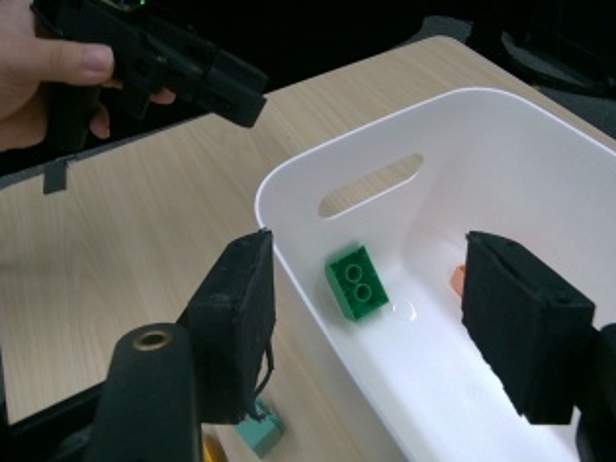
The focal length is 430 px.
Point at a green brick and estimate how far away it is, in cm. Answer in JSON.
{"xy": [352, 278], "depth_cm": 31.0}
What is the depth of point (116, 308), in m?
0.34
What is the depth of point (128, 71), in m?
0.24
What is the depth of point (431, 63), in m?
0.55
